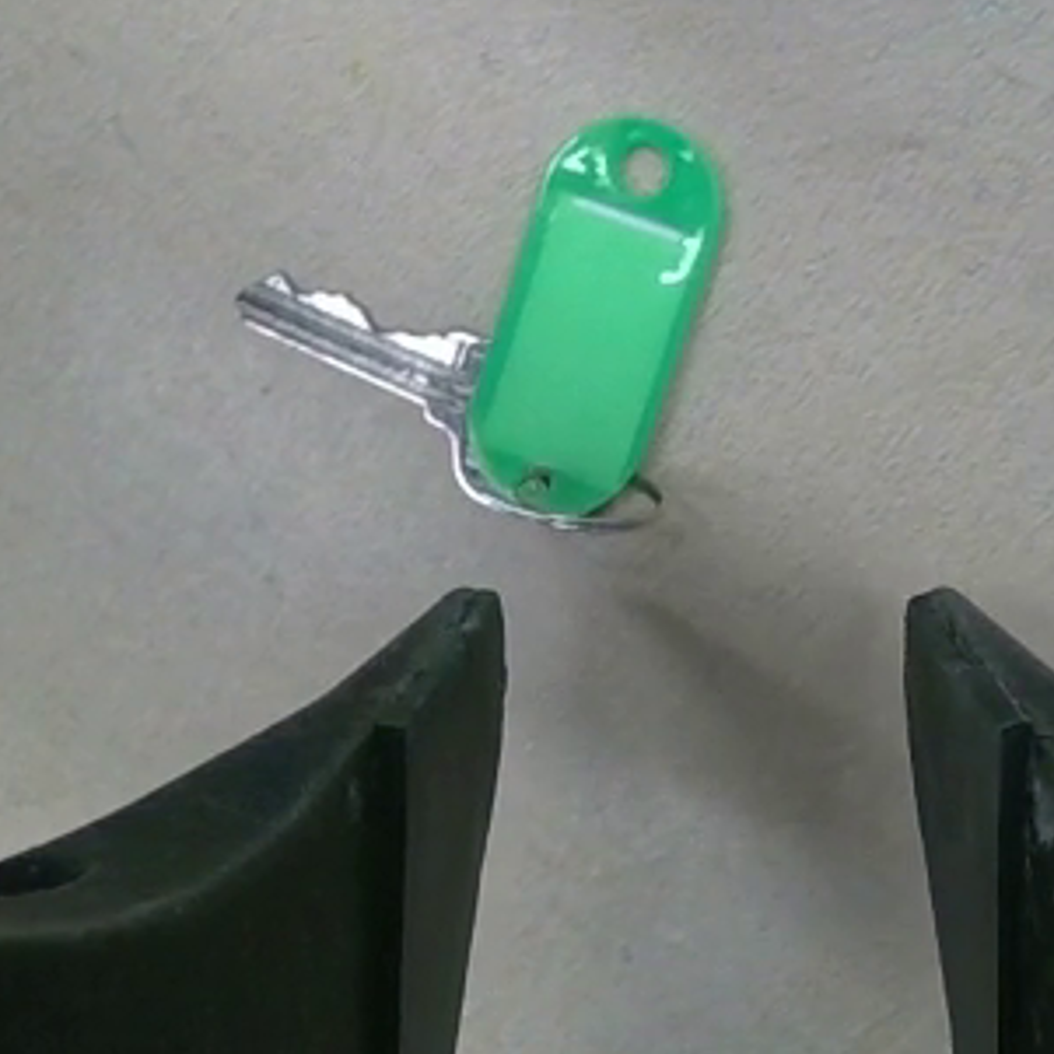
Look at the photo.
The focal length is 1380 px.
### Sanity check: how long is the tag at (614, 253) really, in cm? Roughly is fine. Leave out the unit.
5

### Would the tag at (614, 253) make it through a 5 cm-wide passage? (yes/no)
Yes

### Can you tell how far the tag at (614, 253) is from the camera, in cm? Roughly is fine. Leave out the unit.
16

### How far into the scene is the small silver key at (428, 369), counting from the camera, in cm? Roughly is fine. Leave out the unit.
17

